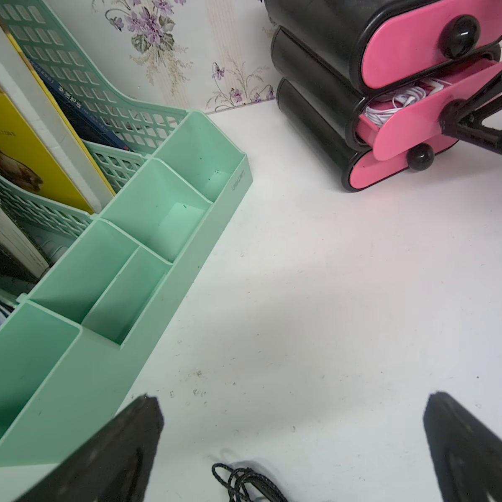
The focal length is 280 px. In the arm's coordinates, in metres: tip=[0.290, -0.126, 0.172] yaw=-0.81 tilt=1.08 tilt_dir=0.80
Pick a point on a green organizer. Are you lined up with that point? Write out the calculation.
Green organizer: at (32, 405)
Spot straight below the gripper: (306, 437)
Error right in the picture: about -0.167 m
Error up in the picture: about 0.011 m
Picture right, in the arm's axes = (cos(yaw), sin(yaw)) = (cos(-0.81), sin(-0.81)) = (0.689, -0.724)
Picture up, in the arm's axes = (-sin(yaw), cos(yaw)) = (0.724, 0.689)
Move = error right * picture right + error up * picture up = -0.167 * (0.689, -0.724) + 0.011 * (0.724, 0.689) = (-0.107, 0.128) m
New position = tip + move = (0.290, -0.126) + (-0.107, 0.128) = (0.183, 0.002) m
Distance to move = sqrt((-0.107)^2 + 0.128^2) = 0.167 m
Lined up (within 0.02 m)? 0.167 >= 0.02, so no
